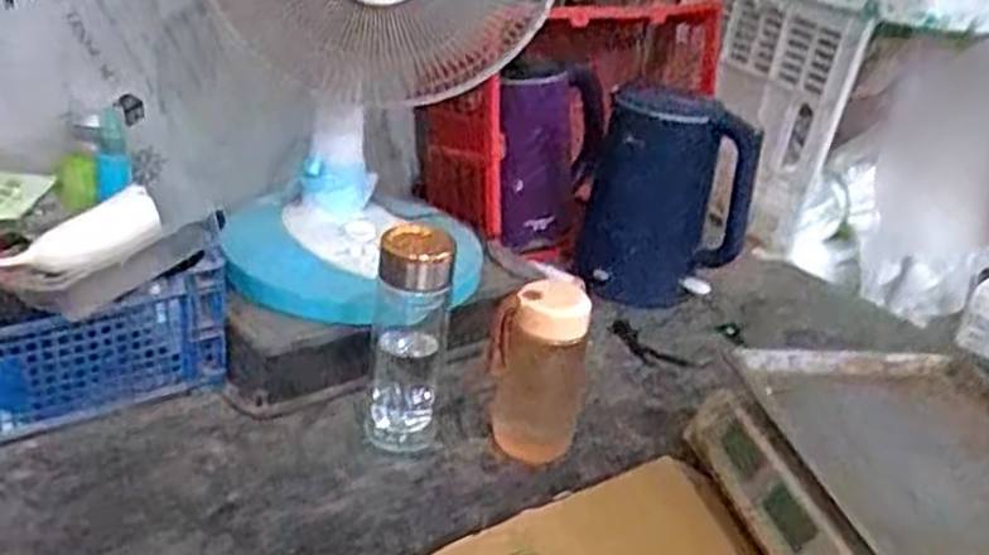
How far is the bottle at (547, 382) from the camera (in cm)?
83.5
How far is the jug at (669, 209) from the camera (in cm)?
112.7
